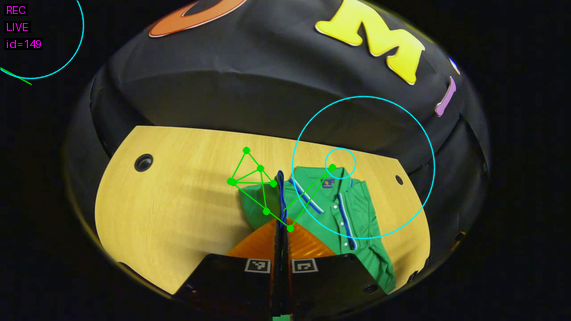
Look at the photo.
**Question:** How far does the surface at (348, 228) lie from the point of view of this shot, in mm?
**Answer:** About 240 mm

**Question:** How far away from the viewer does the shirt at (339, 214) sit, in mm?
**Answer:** About 265 mm

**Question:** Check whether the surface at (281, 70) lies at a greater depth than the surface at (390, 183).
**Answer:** No

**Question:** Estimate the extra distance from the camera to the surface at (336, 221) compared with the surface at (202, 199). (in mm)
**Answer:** About 41 mm

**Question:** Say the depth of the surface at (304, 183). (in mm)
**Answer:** About 288 mm

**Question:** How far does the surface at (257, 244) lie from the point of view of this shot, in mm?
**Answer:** About 91 mm

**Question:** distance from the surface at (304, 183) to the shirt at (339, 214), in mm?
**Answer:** About 105 mm

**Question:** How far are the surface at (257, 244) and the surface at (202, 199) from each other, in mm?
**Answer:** About 174 mm

